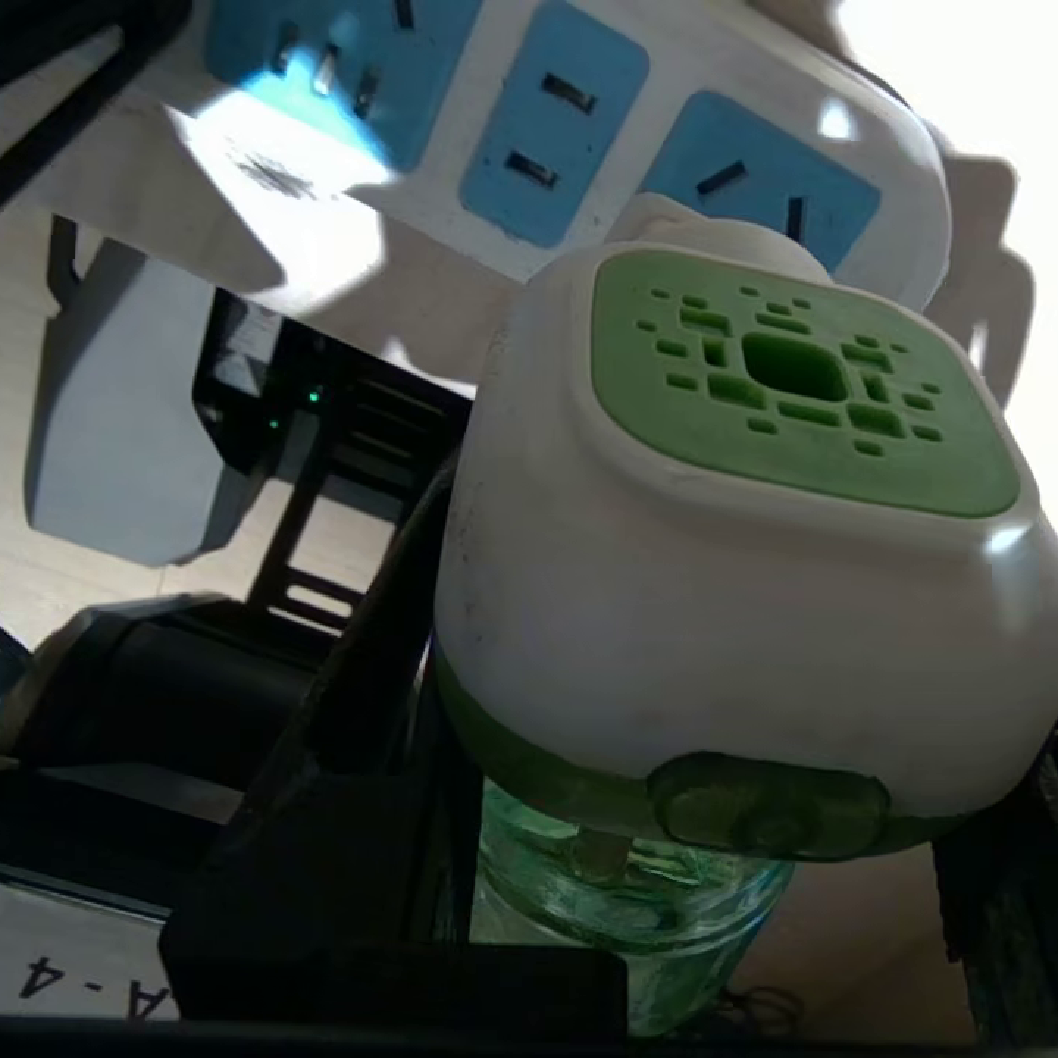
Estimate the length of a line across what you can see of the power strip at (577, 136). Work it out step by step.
Physical size: about 12.2 cm
Edges: (279, 118), (939, 160)
Size in pixels = sqrt((939 - 279)^2 + (160 - 118)^2) = 661 px
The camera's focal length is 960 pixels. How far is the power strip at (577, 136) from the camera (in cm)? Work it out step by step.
Distance from the camera = focal length * physical size / size in pixels = 960 * 12.2 / 661 = 17.7 cm
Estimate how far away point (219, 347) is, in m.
0.835
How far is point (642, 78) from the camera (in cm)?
16.9
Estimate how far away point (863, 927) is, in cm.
184.3
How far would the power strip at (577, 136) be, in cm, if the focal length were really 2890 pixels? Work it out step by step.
Distance from the camera = focal length * physical size / size in pixels = 2890 * 12.2 / 661 = 53.3 cm
